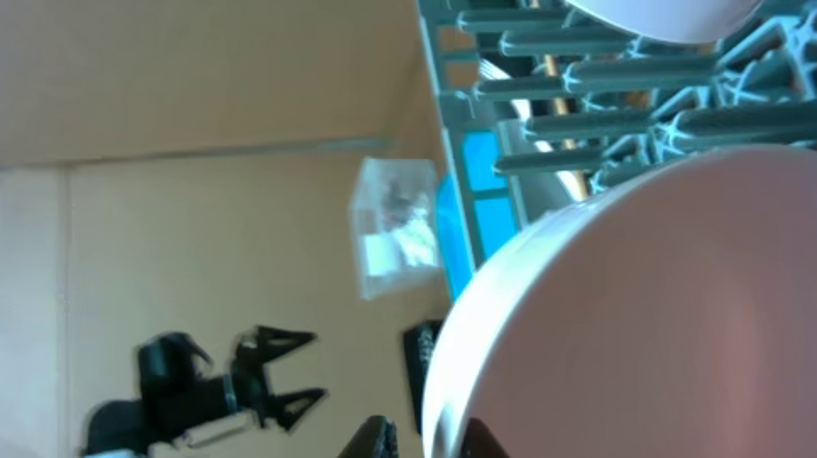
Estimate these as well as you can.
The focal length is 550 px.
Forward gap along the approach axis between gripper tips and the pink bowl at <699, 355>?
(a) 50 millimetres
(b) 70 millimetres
(a)
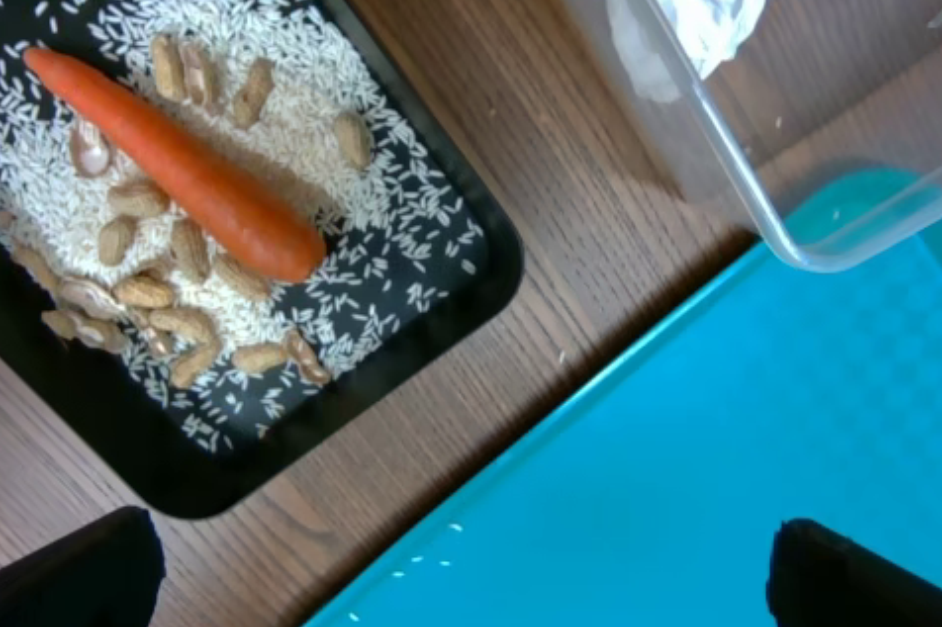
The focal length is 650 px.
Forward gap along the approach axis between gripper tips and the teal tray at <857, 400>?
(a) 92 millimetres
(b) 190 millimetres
(b)
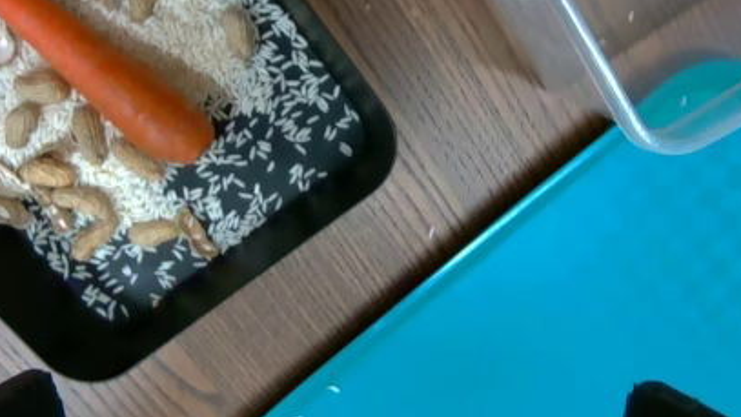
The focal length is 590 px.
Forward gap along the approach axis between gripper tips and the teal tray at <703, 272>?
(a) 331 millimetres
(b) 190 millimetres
(b)
